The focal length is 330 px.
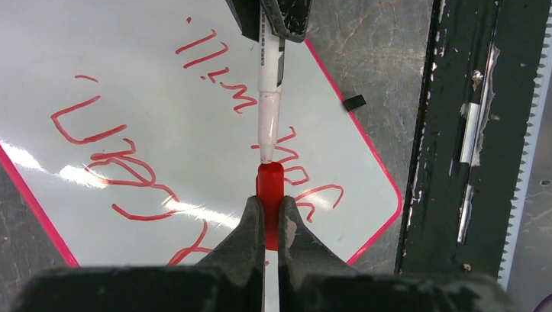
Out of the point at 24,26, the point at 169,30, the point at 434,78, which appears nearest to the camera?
the point at 24,26

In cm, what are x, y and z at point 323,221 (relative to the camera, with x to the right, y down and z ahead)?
(4.6, 6.4, 32.1)

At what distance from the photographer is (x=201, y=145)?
28.7 centimetres

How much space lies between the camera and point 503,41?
36.8 centimetres

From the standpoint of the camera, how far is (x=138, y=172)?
0.259 metres

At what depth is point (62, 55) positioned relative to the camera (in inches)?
10.05

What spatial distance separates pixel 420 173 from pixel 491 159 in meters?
0.081

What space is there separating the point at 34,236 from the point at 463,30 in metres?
0.626

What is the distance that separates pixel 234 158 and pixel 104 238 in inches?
4.73

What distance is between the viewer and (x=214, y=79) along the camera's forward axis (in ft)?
1.013

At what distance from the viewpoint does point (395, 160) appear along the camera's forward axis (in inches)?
15.67

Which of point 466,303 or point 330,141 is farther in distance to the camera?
point 330,141

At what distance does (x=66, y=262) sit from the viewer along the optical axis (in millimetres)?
223

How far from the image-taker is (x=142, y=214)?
252mm

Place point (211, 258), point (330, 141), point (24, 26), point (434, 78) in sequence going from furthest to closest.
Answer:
point (434, 78) > point (330, 141) > point (24, 26) > point (211, 258)

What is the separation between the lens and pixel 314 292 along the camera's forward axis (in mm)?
33

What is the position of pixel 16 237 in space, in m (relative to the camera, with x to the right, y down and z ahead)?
(-0.378, 0.119, 0.475)

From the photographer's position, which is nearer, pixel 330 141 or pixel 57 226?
pixel 57 226

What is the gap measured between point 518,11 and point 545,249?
0.276 metres

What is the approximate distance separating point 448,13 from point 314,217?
0.917 feet

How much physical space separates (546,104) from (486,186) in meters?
0.111

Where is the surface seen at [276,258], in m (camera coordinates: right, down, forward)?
(0.000, 0.025, 0.081)
